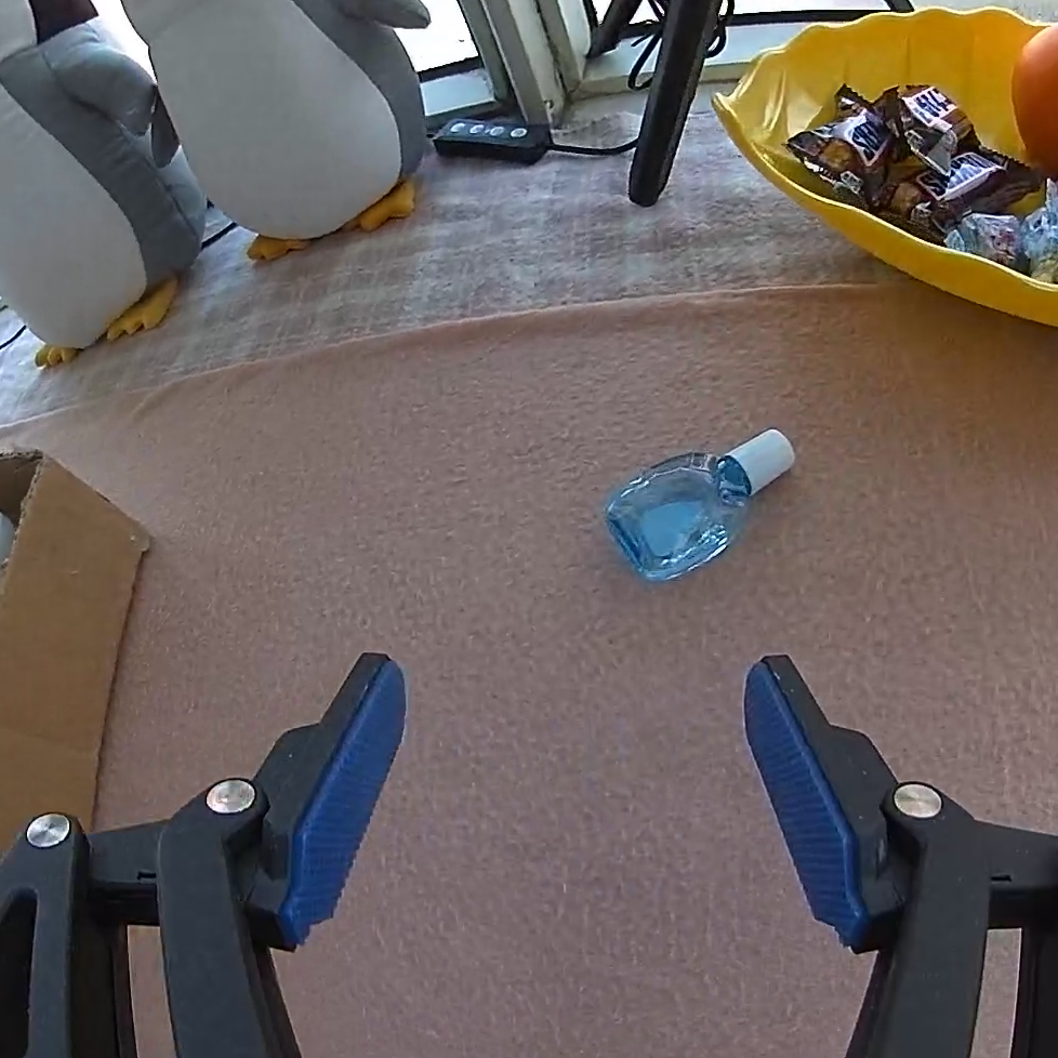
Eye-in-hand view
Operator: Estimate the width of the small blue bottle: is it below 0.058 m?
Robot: yep
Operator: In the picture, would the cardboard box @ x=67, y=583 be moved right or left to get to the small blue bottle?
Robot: right
